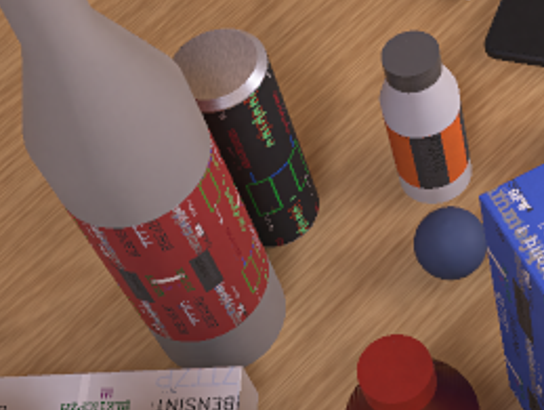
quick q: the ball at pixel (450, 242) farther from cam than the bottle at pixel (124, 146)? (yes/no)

Yes

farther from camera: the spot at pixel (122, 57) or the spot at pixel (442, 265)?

The spot at pixel (442, 265)

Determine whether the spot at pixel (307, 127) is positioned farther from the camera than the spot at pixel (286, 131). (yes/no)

Yes

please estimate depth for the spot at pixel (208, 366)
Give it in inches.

25.6 inches

